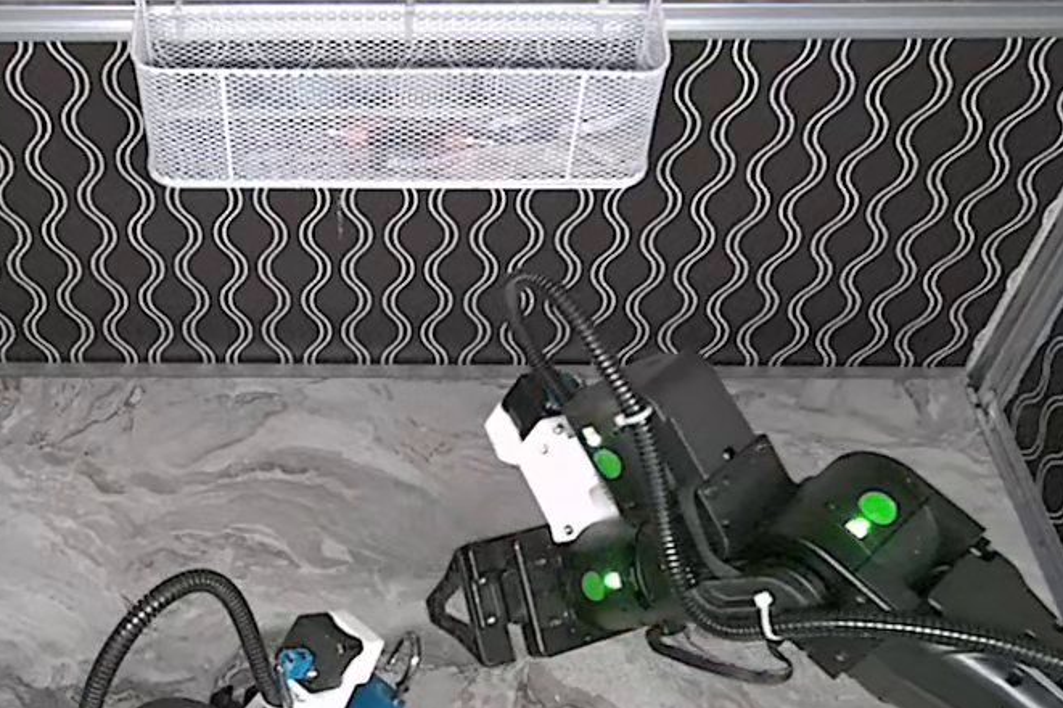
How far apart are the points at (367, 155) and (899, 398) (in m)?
0.636
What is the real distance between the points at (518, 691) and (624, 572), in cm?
42.9
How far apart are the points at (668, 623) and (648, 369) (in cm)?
12.2
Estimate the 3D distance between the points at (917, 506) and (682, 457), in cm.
9.4
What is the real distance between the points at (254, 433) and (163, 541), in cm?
15.1
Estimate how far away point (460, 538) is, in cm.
110.6
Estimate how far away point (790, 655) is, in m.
0.485
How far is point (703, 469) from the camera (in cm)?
51.5
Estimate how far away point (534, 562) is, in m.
0.616
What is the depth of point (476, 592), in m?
0.621
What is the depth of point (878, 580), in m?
0.466
